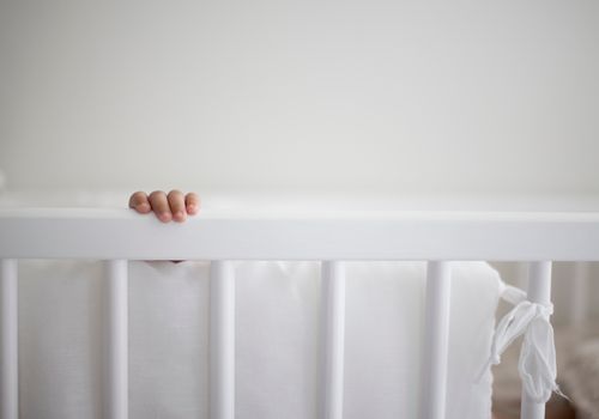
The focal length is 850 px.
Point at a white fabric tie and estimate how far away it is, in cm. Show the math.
Position in the image: (531, 348)
Opposite edges: (512, 287), (544, 402)
Apparent size = √((544 - 512)² + (402 - 287)²) = 119 px
Real size ≈ 8.5 cm
Depth = focal length · real size / apparent size = 850 · 8.5 / 119 = 60.7 cm
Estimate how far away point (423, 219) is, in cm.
58.7
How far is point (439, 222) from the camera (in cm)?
58.7
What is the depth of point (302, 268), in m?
0.618
